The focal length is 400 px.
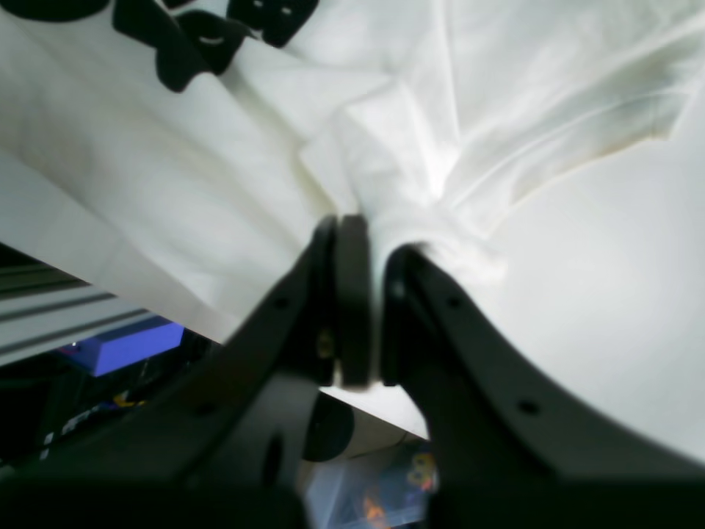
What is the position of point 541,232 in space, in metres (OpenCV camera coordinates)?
(0.101, -0.017, 0.211)

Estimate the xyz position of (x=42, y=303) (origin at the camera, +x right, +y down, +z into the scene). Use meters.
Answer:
(-0.250, 0.032, 0.333)

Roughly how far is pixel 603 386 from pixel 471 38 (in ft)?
0.625

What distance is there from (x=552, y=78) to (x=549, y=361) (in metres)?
0.144

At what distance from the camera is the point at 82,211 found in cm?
27.7

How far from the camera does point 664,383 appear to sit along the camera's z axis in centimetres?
20.5

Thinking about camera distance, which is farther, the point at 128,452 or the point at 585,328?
the point at 585,328

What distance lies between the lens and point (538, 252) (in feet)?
0.697

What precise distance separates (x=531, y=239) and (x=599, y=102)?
7.1 centimetres

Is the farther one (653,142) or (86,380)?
(86,380)

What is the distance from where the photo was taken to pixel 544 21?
181mm

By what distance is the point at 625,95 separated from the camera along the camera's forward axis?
7.04 inches

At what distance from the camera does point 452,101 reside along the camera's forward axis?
0.591ft

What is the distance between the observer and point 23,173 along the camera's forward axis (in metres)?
0.284

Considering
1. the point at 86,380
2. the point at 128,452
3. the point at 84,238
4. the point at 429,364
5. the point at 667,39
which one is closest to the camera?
the point at 128,452

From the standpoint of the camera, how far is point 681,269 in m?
0.198

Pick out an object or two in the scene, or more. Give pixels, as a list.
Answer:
- t-shirt (154, 162)
